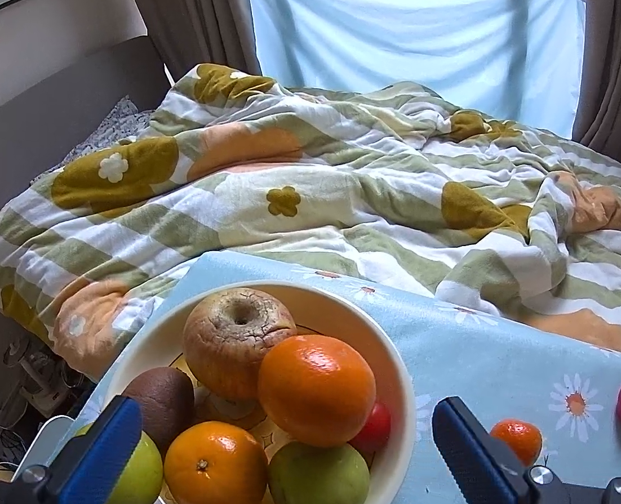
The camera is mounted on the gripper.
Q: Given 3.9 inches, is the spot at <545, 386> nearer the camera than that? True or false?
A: False
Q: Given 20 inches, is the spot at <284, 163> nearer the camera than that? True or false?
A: False
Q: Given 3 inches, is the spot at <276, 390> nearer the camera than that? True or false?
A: False
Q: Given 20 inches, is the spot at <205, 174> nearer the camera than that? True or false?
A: False
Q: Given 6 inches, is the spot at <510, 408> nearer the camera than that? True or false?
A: False
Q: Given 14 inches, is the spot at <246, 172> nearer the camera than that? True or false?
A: False
